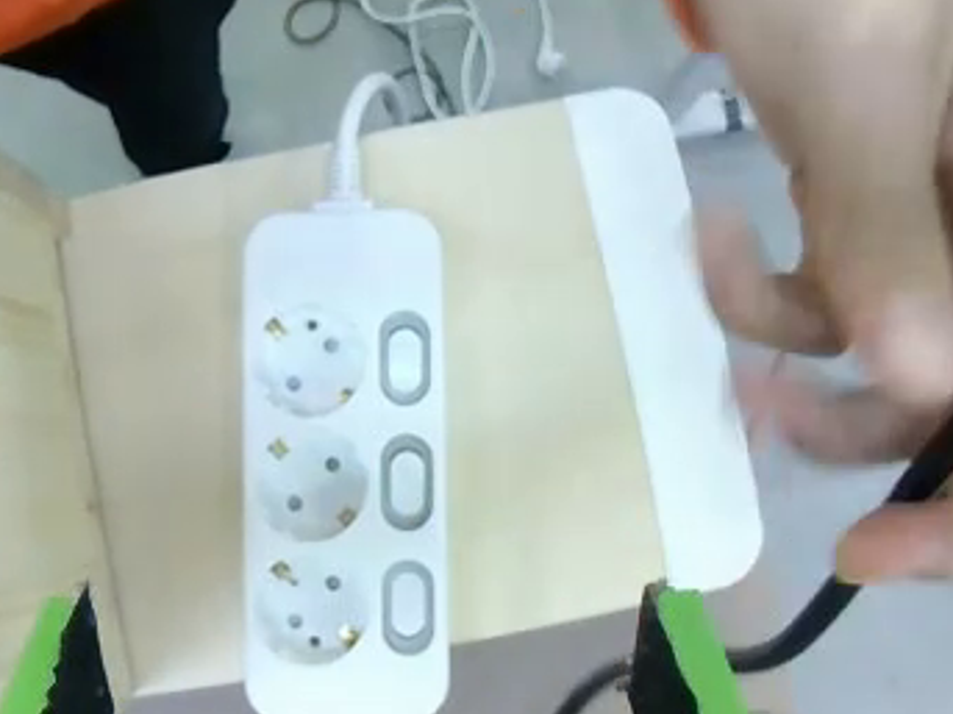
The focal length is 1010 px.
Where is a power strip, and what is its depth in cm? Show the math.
Position in the image: (343, 284)
Endpoints: (245, 466), (446, 464)
Apparent size = sqrt((446 - 245)^2 + (466 - 464)^2) = 201 px
Actual size: about 6.7 cm
Distance from the camera = focal length * actual size / apparent size = 1010 * 6.7 / 201 = 33.7 cm
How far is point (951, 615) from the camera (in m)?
1.27
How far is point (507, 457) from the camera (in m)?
0.37
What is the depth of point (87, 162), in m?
1.35
